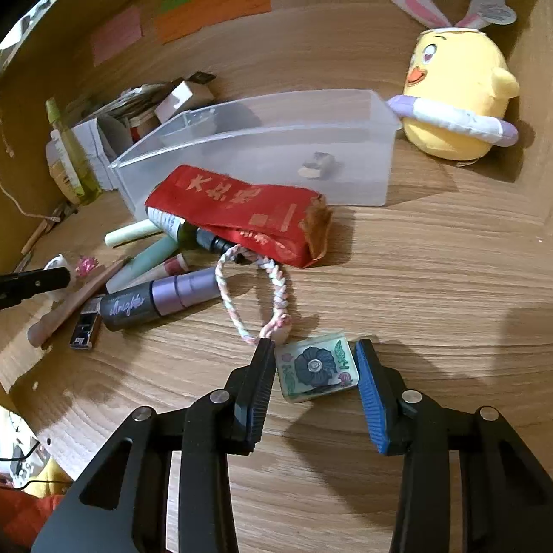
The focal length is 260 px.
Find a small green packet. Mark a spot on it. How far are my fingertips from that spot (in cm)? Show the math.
Where the fingertips would meet: pixel (315, 355), depth ≈ 12.9 cm
Small green packet: pixel (313, 367), depth ≈ 11.4 cm
Ahead = object depth − fingertip depth = 11.4 − 12.9 = -1.5 cm
Right of the fingertips ≈ -0.1 cm
Down from the fingertips ≈ 0.2 cm
Straight-line distance = √(ahead² + right² + down²) = √((-1.5)² + (-0.1)² + 0.2²) = 1.5 cm
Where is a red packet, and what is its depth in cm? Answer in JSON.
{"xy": [283, 223], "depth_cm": 15.8}
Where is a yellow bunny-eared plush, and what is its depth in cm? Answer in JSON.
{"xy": [460, 83], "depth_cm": 16.8}
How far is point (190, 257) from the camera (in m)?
0.191
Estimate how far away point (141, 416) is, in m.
0.060
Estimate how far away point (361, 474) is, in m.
0.092
